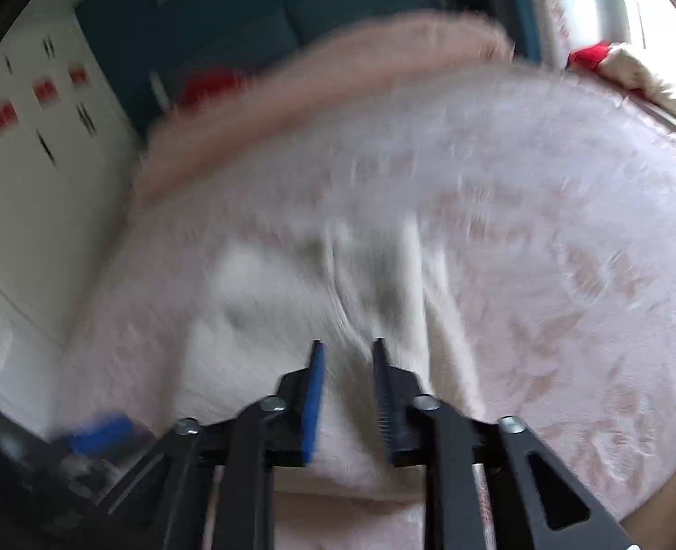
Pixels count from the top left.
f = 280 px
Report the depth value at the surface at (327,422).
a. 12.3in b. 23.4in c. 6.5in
c. 6.5in
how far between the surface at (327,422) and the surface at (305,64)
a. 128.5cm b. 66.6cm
a. 128.5cm
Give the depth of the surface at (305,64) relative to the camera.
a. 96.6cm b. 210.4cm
a. 96.6cm
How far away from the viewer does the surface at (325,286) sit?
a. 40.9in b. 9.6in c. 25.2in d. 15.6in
b. 9.6in
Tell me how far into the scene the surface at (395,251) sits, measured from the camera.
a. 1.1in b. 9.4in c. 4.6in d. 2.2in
b. 9.4in
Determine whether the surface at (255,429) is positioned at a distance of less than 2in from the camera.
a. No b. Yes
a. No
